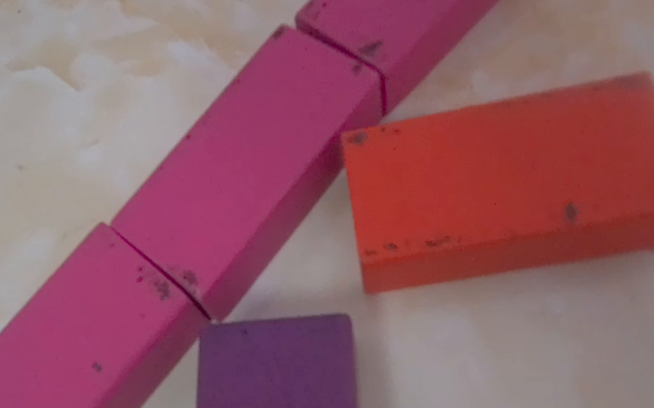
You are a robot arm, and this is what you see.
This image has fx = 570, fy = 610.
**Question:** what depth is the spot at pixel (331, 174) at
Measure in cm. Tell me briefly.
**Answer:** The spot at pixel (331, 174) sits 13cm from the camera.

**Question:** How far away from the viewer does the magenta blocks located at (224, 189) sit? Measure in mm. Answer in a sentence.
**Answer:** The distance from the camera to the magenta blocks located at (224, 189) is 120mm.

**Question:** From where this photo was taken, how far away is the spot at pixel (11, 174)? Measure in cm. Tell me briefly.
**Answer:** The spot at pixel (11, 174) is at a depth of 15cm.

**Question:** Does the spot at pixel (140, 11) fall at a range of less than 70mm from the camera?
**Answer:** Nope.

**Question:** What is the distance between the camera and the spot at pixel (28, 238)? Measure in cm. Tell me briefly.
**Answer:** The spot at pixel (28, 238) is at a depth of 14cm.

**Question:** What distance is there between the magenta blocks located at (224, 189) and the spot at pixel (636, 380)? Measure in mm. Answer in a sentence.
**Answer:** Going straight from the magenta blocks located at (224, 189) to the spot at pixel (636, 380) covers 86mm.

